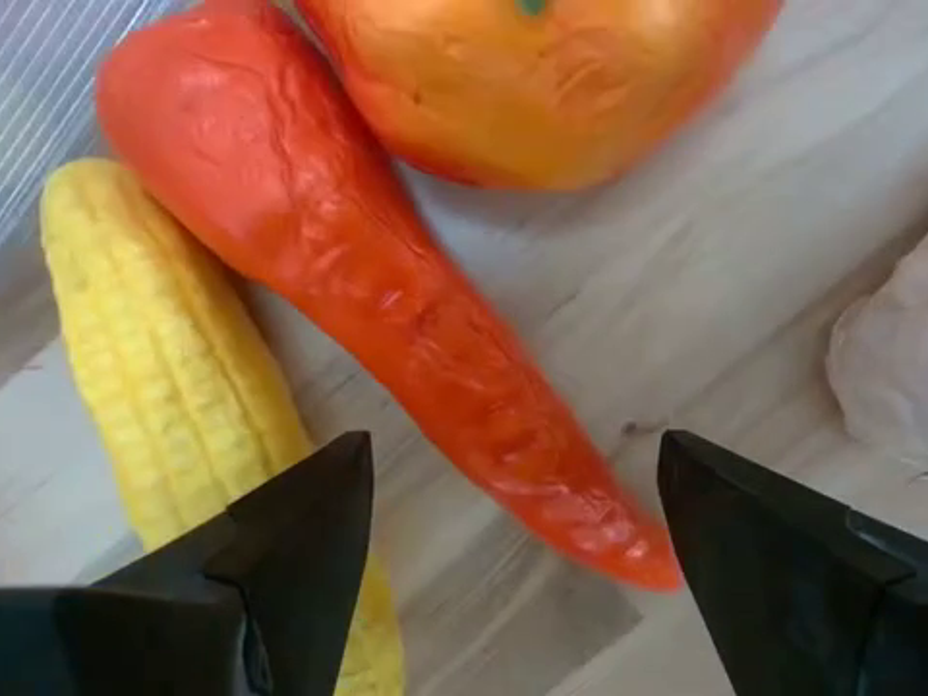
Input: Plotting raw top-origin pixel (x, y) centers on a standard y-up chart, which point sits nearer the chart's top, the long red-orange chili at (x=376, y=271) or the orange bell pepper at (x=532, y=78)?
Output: the long red-orange chili
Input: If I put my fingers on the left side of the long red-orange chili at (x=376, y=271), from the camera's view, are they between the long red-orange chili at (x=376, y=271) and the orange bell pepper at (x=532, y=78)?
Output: no
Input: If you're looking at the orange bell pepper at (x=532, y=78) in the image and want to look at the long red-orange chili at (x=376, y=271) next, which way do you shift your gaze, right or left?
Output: left
